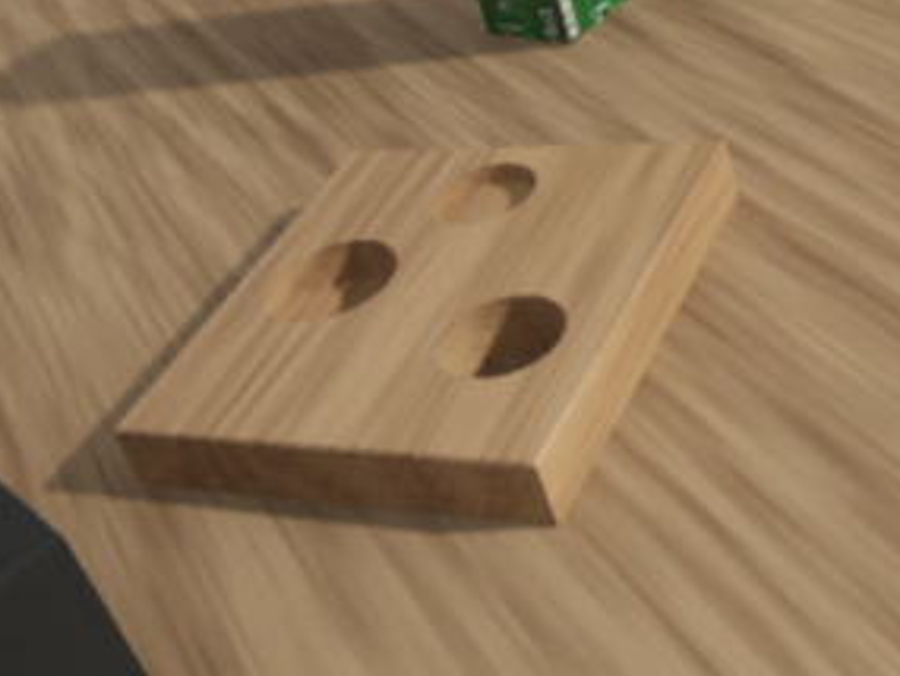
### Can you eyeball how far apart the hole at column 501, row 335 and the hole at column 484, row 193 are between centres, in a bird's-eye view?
~5 cm.

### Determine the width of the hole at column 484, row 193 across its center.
~2 cm.

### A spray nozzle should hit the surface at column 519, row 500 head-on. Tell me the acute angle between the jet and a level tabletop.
~0°.

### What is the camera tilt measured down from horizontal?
~33°.

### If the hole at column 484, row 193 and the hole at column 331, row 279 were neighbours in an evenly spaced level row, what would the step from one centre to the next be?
~3 cm.

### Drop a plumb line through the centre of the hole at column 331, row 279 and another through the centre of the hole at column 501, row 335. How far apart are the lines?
~4 cm.

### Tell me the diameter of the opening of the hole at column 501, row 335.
~2 cm.

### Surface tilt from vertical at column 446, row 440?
~88°.

